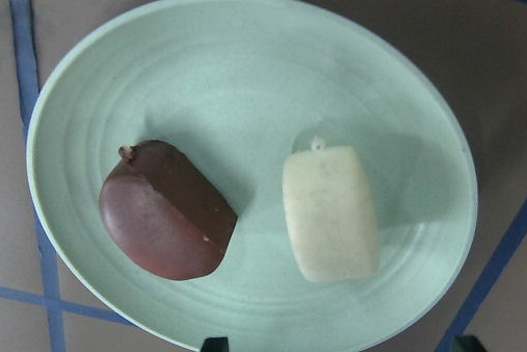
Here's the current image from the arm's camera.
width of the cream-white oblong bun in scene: 4cm
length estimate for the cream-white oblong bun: 6cm
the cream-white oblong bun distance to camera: 19cm
